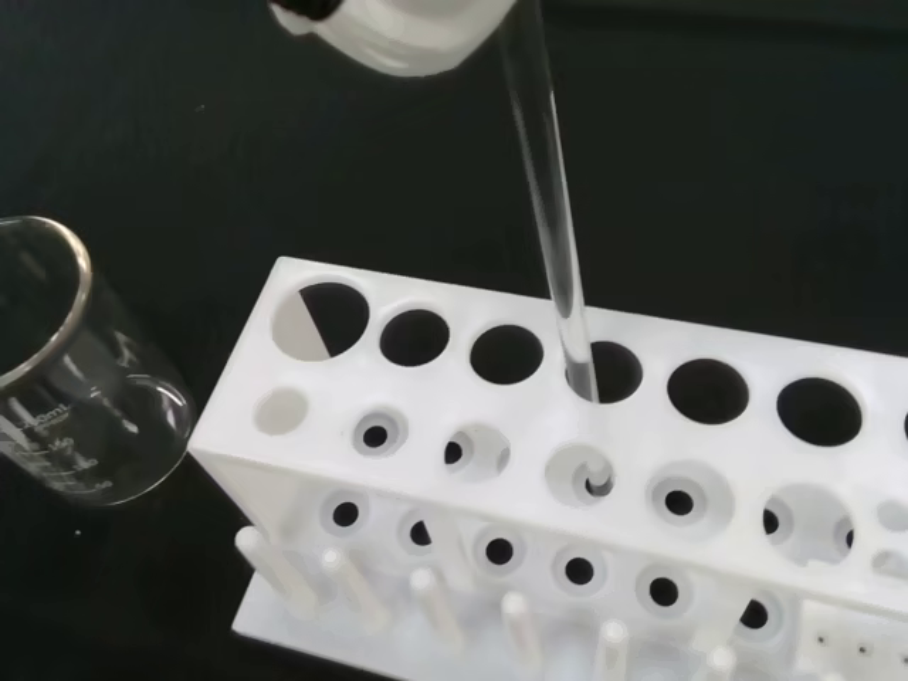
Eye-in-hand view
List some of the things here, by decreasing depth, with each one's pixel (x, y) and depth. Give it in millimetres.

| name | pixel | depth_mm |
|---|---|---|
| glass beaker | [91, 409] | 289 |
| white test tube rack | [416, 467] | 236 |

